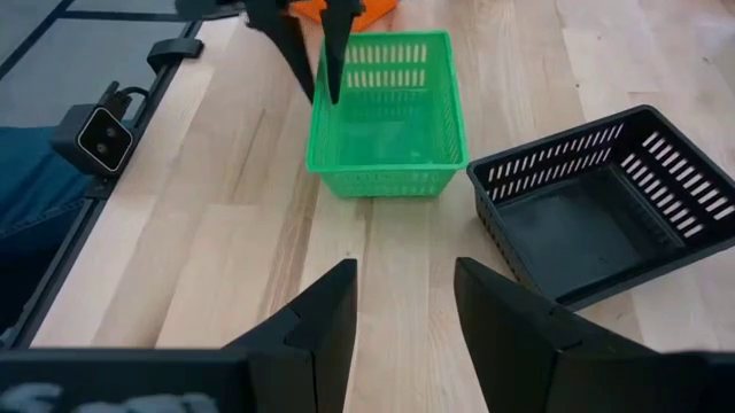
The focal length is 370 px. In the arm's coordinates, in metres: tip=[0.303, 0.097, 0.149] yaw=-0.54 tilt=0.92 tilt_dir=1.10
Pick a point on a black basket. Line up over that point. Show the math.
Black basket: pixel (605, 205)
Going straight down, the gripper lands at: (410, 363)
Error right in the image ≈ 0.158 m
Error up in the image ≈ 0.112 m
Image right, in the arm's axes = (cos(yaw), sin(yaw)) = (cos(-0.54), sin(-0.54)) = (0.858, -0.514)
Image up, in the arm's axes = (-sin(yaw), cos(yaw)) = (0.514, 0.858)
Move = error right × image right + error up × image up = 0.158 × (0.858, -0.514) + 0.112 × (0.514, 0.858) = (0.193, 0.015) m
Goal = tip + move = (0.303, 0.097) + (0.193, 0.015) = (0.496, 0.112) m
Length of the move = √(0.193² + 0.015²) = 0.194 m
Already lined up (within 0.02 m)? 0.194 ≥ 0.02, so no
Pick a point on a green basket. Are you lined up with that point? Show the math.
Green basket: pixel (386, 150)
Going straight down, the gripper lands at: (410, 363)
Error right in the image ≈ -0.011 m
Error up in the image ≈ 0.174 m
Image right, in the arm's axes = (cos(yaw), sin(yaw)) = (cos(-0.54), sin(-0.54)) = (0.858, -0.514)
Image up, in the arm's axes = (-sin(yaw), cos(yaw)) = (0.514, 0.858)
Move = error right × image right + error up × image up = -0.011 × (0.858, -0.514) + 0.174 × (0.514, 0.858) = (0.080, 0.155) m
Goal = tip + move = (0.303, 0.097) + (0.080, 0.155) = (0.383, 0.252) m
Length of the move = √(0.080² + 0.155²) = 0.174 m
Lined up (within 0.02 m)? 0.174 ≥ 0.02, so no
